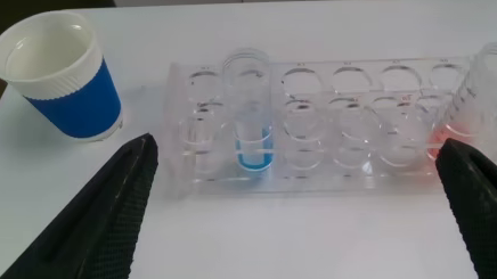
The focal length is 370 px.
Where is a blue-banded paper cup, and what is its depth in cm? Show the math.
Location: (45, 58)
Opposite edges: (36, 107), (95, 38)
Size in the image = √((95 − 36)² + (107 − 38)²) = 91 px
Real size ≈ 7.1 cm
Depth = focal length × real size / size in the image = 370 × 7.1 / 91 = 28.9 cm
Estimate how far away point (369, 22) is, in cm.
39.9
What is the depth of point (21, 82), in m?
0.257
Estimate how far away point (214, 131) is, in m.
0.259
